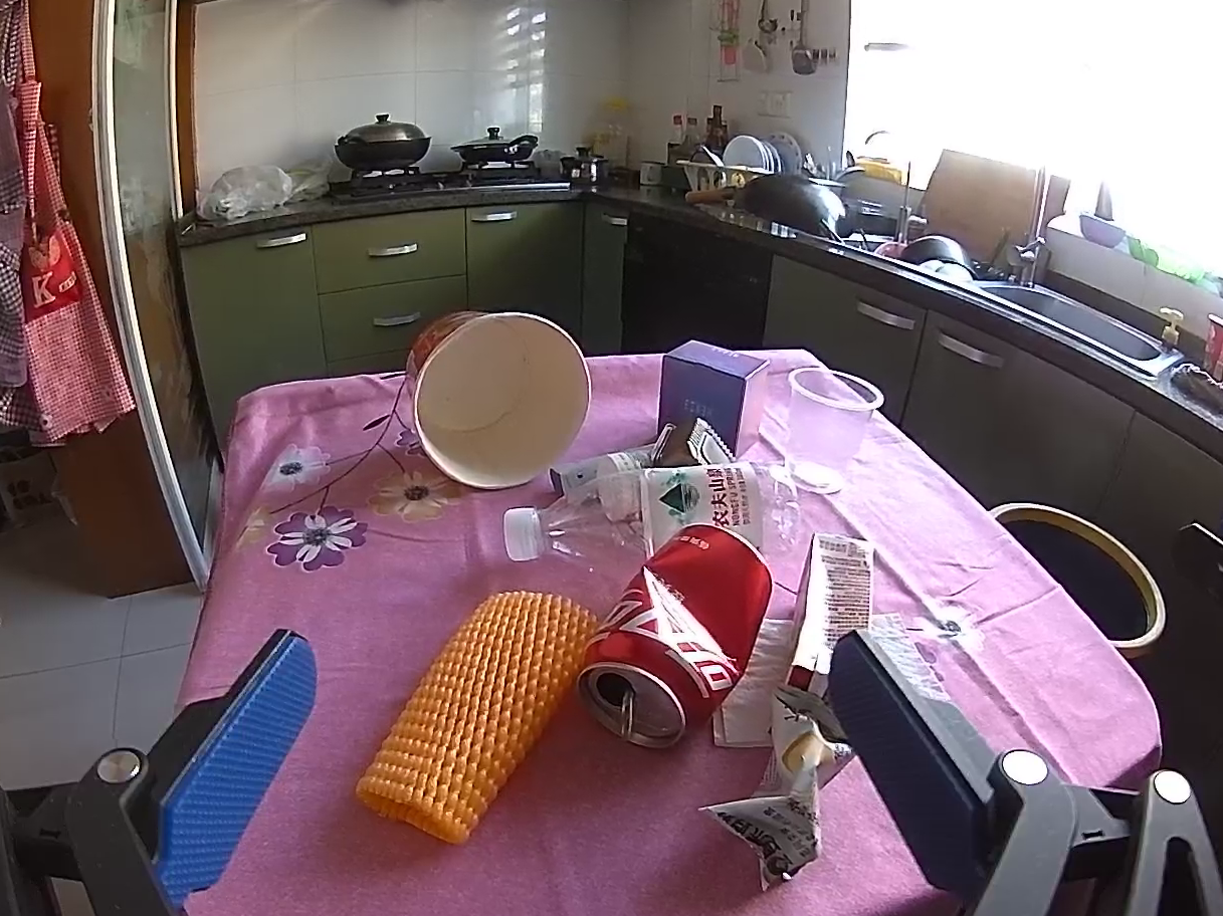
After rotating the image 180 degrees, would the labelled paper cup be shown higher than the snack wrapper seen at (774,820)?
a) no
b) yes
a)

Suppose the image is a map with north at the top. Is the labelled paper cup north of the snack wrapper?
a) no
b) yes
b)

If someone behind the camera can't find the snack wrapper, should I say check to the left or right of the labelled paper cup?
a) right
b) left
a)

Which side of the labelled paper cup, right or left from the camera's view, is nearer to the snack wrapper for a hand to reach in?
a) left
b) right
b)

